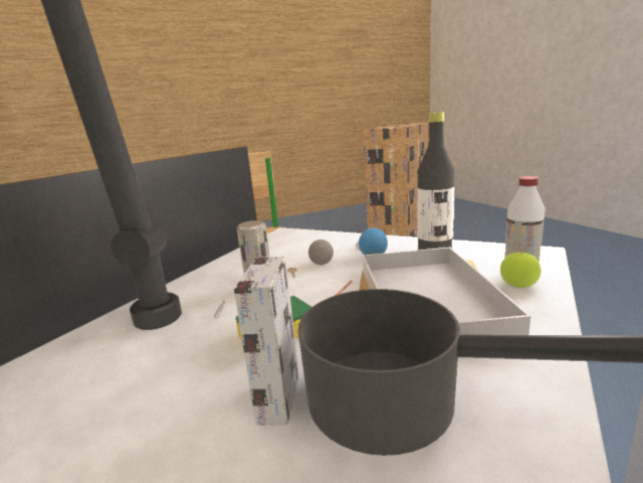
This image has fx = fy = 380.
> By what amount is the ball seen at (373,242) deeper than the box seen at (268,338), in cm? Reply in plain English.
About 44.9 cm further away.
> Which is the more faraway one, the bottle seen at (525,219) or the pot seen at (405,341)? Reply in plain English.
The bottle lies farther out.
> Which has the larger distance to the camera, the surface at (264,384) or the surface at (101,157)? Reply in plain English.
The surface at (101,157), it's more distant.
